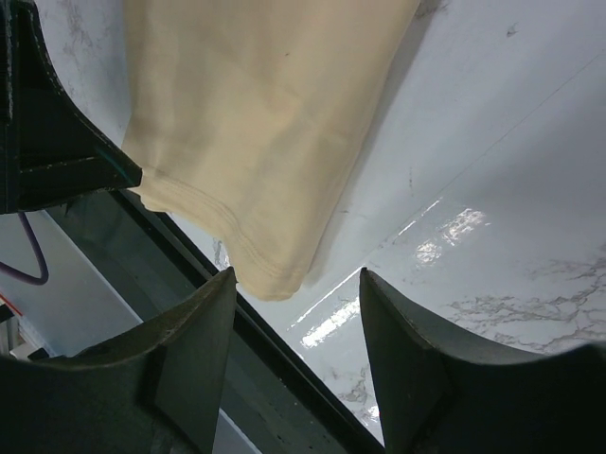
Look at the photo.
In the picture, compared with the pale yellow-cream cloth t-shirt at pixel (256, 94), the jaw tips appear lower.
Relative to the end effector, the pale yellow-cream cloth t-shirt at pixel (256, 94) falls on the left.
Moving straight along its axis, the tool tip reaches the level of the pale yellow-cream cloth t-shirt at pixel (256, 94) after 100 mm.
